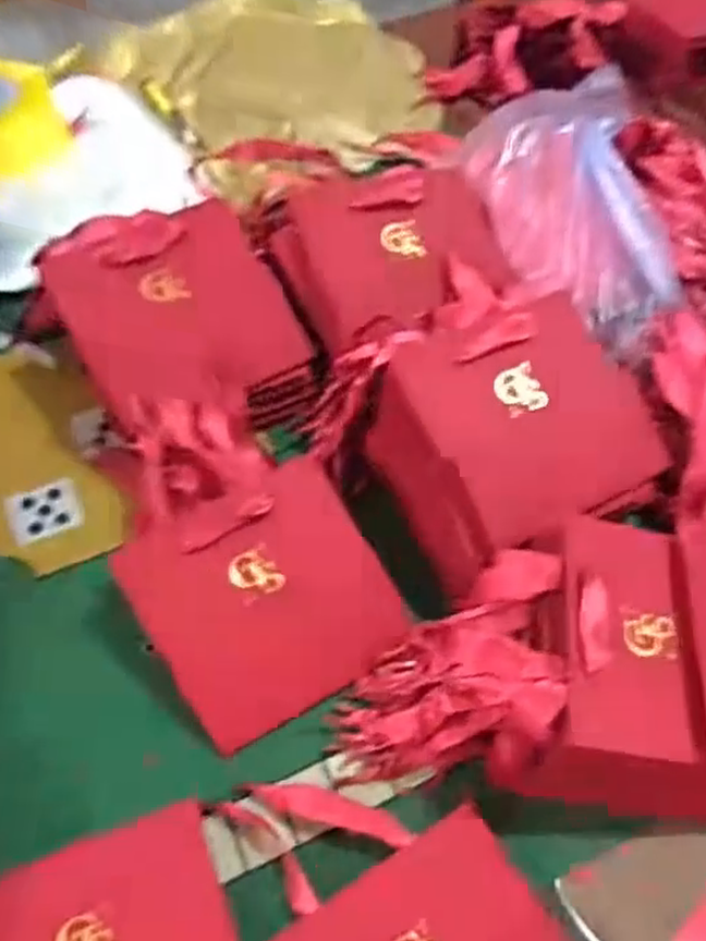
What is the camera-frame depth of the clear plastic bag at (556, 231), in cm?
58.2
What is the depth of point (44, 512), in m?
0.544
